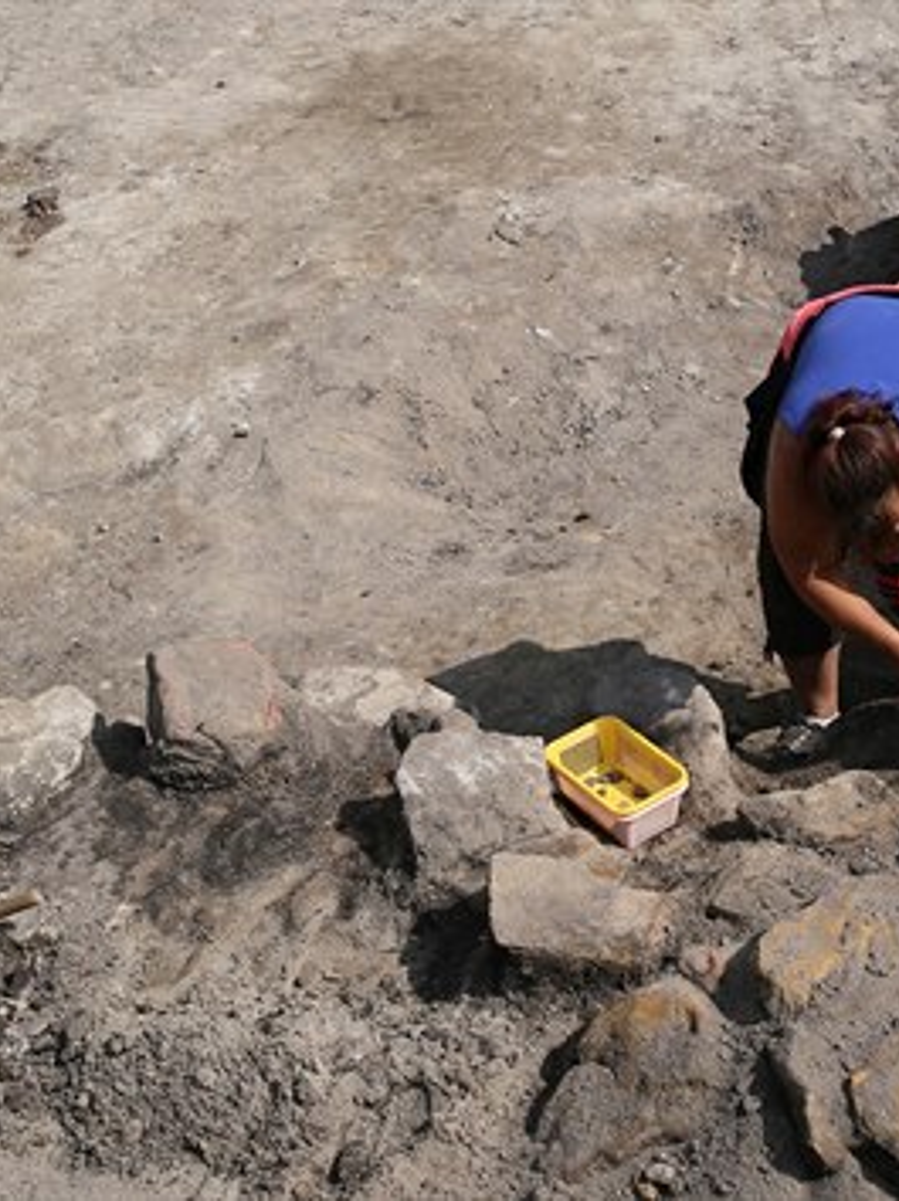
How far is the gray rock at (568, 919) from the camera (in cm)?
333.8
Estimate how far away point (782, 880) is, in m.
3.434
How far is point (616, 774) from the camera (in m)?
3.945
